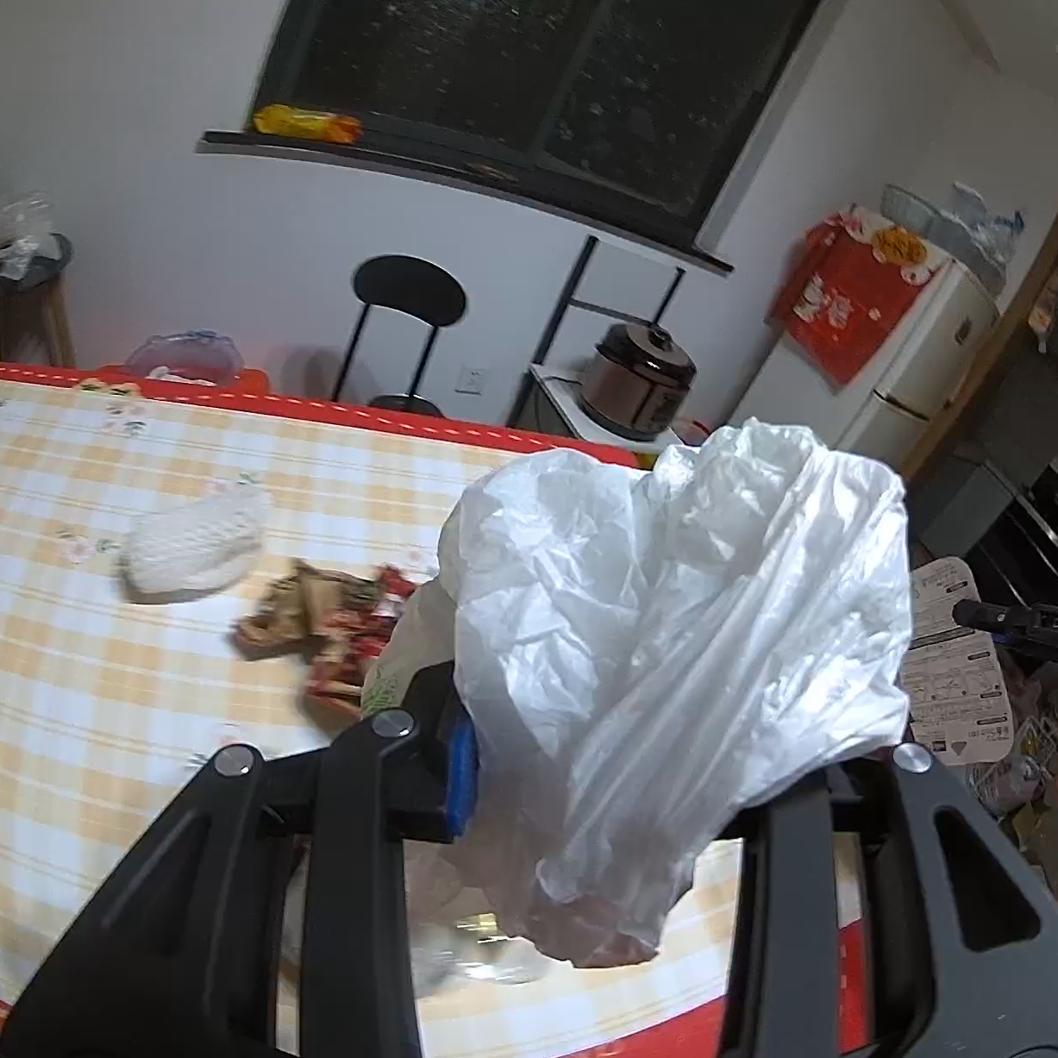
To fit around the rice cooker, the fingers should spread 25.5 cm.
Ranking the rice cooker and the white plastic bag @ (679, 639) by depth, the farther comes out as the rice cooker.
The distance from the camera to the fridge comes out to 142.0 cm.
